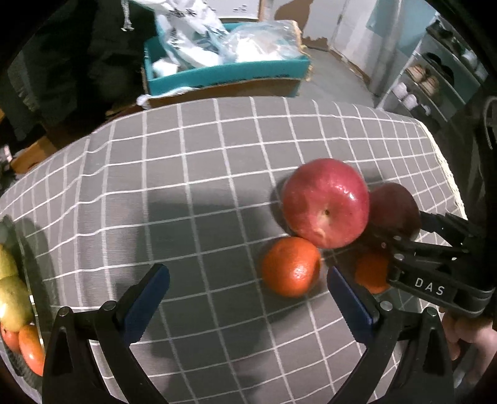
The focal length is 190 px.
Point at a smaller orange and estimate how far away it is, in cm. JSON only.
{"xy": [290, 265], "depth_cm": 12.2}
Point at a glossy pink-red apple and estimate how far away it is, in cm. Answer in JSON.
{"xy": [325, 198], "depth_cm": 12.0}
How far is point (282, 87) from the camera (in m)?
0.370
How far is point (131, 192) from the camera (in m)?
0.149
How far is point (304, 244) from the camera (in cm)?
13.0
